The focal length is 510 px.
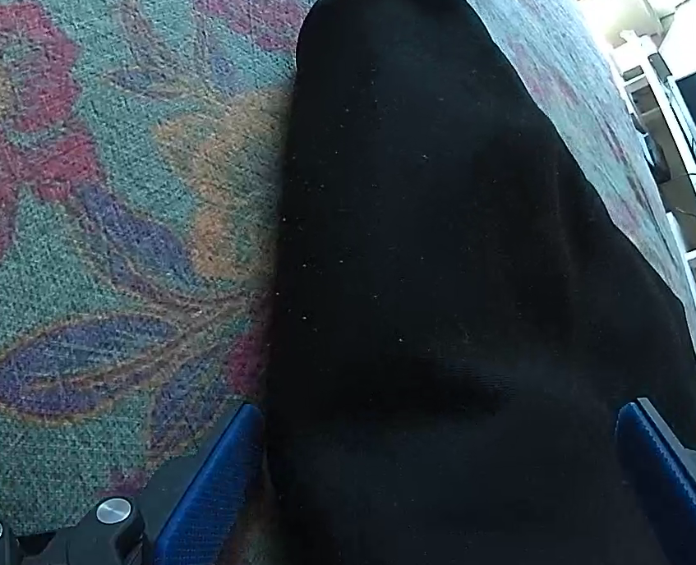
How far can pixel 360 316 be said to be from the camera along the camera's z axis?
126mm

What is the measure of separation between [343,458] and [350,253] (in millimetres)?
52

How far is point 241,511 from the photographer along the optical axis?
105 mm

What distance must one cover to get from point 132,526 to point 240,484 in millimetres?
32

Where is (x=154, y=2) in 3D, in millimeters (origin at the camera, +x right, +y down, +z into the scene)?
(-63, -83, 129)

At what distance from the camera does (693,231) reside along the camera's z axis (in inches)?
59.43

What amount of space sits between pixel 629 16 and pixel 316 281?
247.5 centimetres

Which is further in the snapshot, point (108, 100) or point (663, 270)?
point (663, 270)

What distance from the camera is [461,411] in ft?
0.427

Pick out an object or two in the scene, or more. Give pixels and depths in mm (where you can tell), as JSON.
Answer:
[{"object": "bedspread", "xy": [25, 48]}, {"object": "pants", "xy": [461, 313], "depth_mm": 142}]

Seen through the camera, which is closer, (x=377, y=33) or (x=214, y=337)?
(x=214, y=337)

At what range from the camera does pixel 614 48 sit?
6.362ft

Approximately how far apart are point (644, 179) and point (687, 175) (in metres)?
1.186

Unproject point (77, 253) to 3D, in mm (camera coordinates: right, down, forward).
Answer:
(-58, -6, 97)

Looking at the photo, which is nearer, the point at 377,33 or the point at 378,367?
the point at 378,367

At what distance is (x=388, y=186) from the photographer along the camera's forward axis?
144mm

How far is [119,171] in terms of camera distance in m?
0.109

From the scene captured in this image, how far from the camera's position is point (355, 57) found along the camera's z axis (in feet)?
0.529
